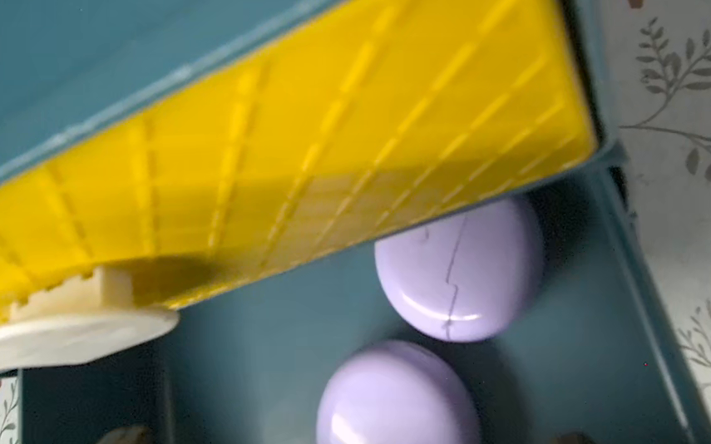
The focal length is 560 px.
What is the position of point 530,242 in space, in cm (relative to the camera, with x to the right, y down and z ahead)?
(4.8, 0.4, 15.7)

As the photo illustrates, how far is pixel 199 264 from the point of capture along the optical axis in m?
0.10

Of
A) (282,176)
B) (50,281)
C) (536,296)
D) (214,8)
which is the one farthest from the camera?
(536,296)

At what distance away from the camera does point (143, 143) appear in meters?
0.06

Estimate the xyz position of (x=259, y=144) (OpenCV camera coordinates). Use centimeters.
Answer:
(-1.1, -0.8, 6.0)

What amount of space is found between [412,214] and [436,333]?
0.07 metres

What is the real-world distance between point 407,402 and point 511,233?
5.3 centimetres

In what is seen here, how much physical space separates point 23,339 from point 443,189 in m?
0.07

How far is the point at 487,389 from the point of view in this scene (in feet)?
0.56

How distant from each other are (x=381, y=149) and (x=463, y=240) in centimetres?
9.6

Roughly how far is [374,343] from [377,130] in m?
0.12

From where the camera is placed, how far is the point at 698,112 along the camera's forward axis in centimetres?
22.3

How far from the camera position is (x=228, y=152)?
0.06 metres

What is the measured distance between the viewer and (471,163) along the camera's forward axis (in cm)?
8.2

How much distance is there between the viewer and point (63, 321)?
0.09 m

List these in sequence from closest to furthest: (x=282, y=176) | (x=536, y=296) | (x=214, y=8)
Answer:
(x=214, y=8) < (x=282, y=176) < (x=536, y=296)

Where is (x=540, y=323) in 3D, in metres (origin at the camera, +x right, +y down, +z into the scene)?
(0.052, 0.026, 0.164)

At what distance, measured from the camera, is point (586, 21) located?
0.165 ft

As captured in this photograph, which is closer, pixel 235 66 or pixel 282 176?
pixel 235 66

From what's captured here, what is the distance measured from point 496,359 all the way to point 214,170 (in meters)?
0.13

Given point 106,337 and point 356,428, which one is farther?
point 356,428

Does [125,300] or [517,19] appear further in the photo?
[125,300]

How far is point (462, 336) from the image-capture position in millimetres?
159
